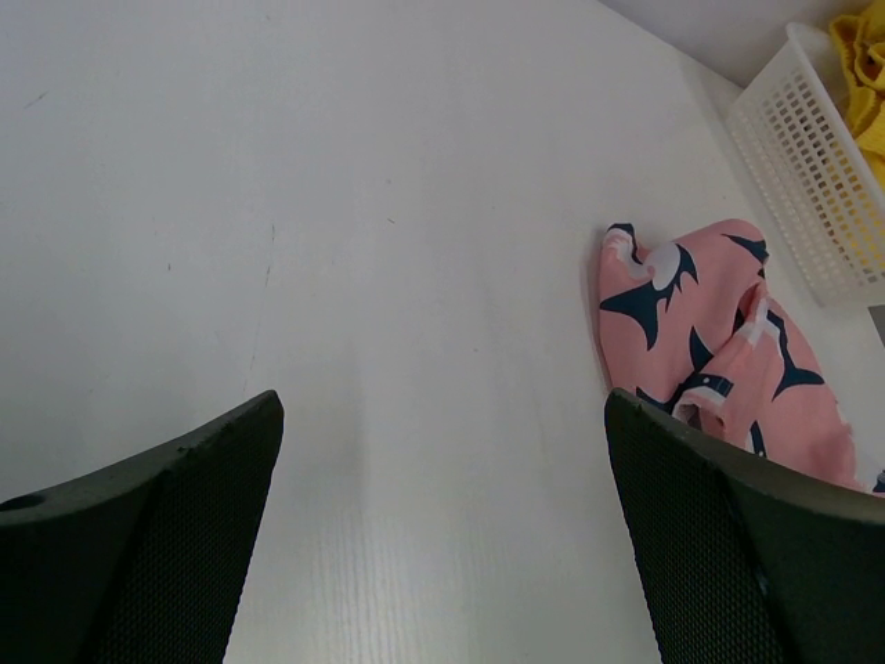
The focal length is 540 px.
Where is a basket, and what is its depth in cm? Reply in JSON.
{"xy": [822, 192], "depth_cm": 59.7}
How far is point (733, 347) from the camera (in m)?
0.381
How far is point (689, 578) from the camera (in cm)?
9.9
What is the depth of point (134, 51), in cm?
26.7
